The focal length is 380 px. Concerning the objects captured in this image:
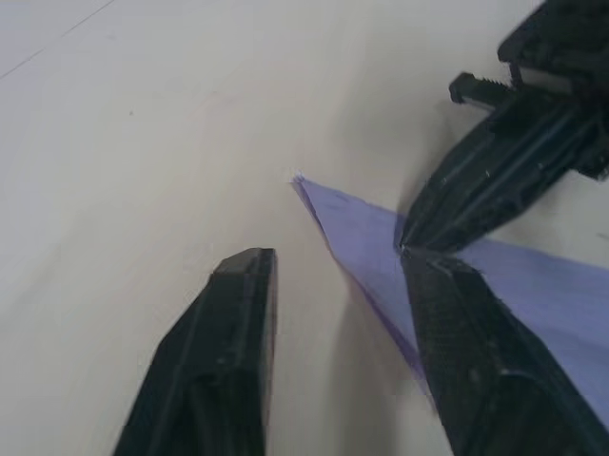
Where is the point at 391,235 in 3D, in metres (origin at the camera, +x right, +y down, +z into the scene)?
(0.032, 0.003, 0.139)

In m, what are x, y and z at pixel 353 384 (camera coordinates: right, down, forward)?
(0.014, 0.045, 0.107)

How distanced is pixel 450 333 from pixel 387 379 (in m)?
0.044

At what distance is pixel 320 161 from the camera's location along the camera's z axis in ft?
0.529

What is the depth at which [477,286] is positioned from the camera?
6.9 cm

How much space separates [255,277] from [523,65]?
0.118m

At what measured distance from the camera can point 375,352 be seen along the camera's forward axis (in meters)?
0.112

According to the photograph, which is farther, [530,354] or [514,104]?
[514,104]

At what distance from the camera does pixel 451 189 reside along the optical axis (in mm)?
126

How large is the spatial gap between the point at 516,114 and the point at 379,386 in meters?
0.099

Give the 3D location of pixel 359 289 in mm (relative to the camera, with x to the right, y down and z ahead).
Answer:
(18, 21, 126)

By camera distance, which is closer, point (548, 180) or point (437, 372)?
point (437, 372)

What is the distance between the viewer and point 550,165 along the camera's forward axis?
0.380 feet

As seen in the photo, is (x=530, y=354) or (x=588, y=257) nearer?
(x=530, y=354)

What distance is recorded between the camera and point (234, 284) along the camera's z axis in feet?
0.232

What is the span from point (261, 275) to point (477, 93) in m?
0.124

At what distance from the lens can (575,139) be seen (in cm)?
11.5

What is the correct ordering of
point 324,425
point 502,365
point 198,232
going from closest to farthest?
point 502,365 → point 324,425 → point 198,232

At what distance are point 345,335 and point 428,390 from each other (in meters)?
0.028

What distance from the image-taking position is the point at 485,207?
0.118 metres

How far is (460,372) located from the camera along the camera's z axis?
6.8cm

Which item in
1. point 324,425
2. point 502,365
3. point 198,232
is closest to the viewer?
point 502,365
